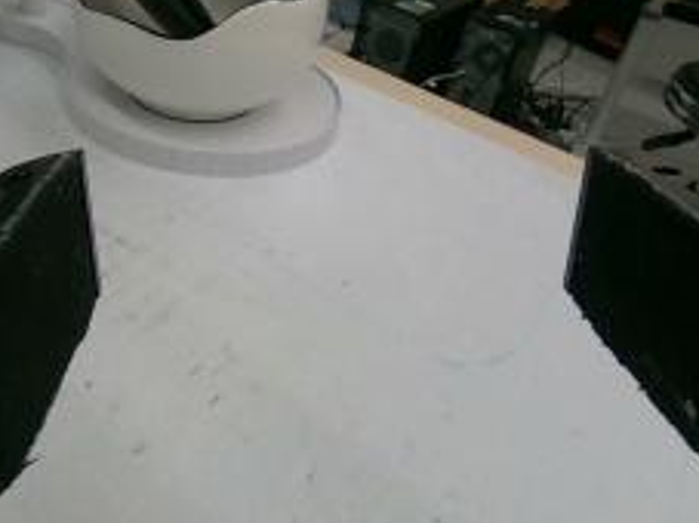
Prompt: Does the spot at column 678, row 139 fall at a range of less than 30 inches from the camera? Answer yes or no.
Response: no

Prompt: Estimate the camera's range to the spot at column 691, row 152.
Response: The spot at column 691, row 152 sits about 82.0 inches away.

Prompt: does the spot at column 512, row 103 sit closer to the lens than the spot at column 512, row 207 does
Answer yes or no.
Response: no

